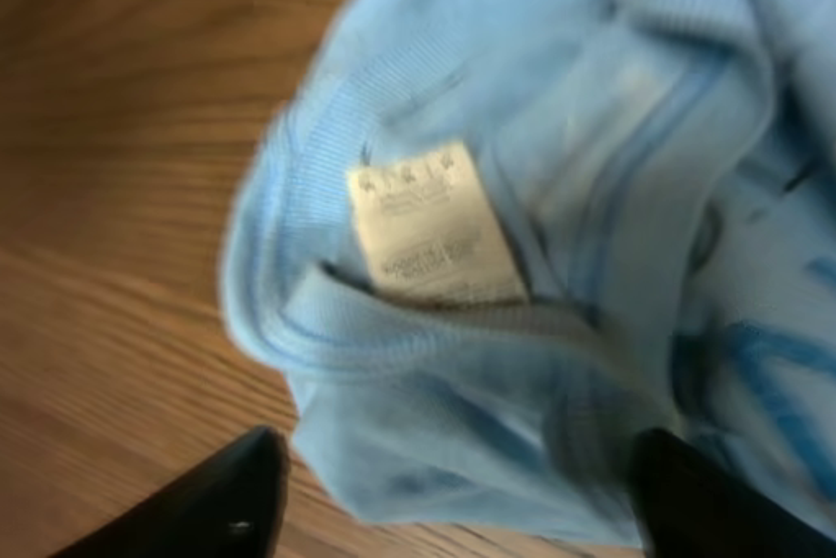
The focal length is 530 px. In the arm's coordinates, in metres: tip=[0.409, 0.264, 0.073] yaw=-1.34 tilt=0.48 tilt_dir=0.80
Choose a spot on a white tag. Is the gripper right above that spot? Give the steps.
White tag: pixel (435, 249)
Where the gripper would land: (507, 386)
Gap right in the picture ≈ -0.025 m
Gap up in the picture ≈ 0.036 m
Picture right, in the arm's axes = (cos(yaw), sin(yaw)) = (cos(-1.34), sin(-1.34)) = (0.229, -0.973)
Picture up, in the arm's axes = (-sin(yaw), cos(yaw)) = (0.973, 0.229)
Move = gap right × picture right + gap up × picture up = -0.025 × (0.229, -0.973) + 0.036 × (0.973, 0.229) = (0.029, 0.033) m
Goal = tip + move = (0.409, 0.264) + (0.029, 0.033) = (0.438, 0.297) m
Length of the move = √(0.029² + 0.033²) = 0.044 m
Lined up (within 0.02 m)? 0.044 ≥ 0.02, so no
